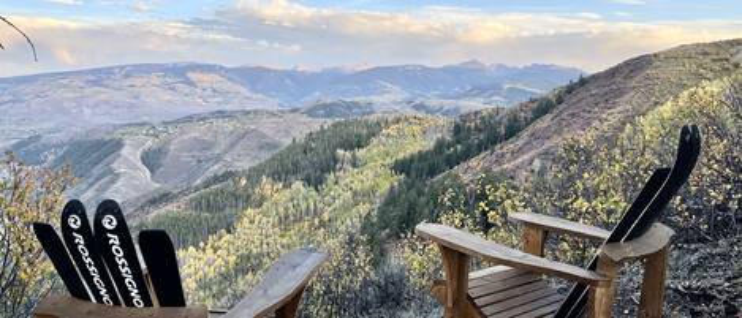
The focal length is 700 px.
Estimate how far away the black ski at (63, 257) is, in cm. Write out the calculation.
Endpoints: (39, 222), (85, 300)
Actual size ≈ 28.4 cm
Size in pixels = √((85 - 39)² + (300 - 222)²) = 91 px
Distance from the camera = focal length · actual size / size in pixels = 700 · 28.4 / 91 = 218.5 cm
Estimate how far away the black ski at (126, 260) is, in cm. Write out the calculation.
Endpoints: (102, 201), (140, 307)
Actual size ≈ 34.3 cm
Size in pixels = √((140 - 102)² + (307 - 201)²) = 113 px
Distance from the camera = focal length · actual size / size in pixels = 700 · 34.3 / 113 = 212.5 cm
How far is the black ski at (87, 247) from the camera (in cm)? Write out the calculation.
Endpoints: (68, 201), (107, 304)
Actual size ≈ 33.8 cm
Size in pixels = √((107 - 68)² + (304 - 201)²) = 110 px
Distance from the camera = focal length · actual size / size in pixels = 700 · 33.8 / 110 = 215.1 cm
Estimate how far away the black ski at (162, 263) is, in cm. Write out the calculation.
Endpoints: (151, 229), (173, 307)
Actual size ≈ 24.4 cm
Size in pixels = √((173 - 151)² + (307 - 229)²) = 81 px
Distance from the camera = focal length · actual size / size in pixels = 700 · 24.4 / 81 = 210.9 cm
